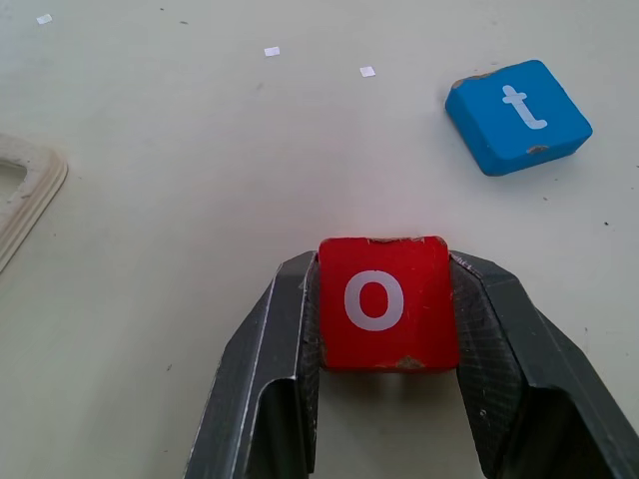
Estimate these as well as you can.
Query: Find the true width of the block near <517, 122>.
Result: I'd estimate 3.1 cm.
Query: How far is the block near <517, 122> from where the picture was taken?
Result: It's 10.8 cm away.
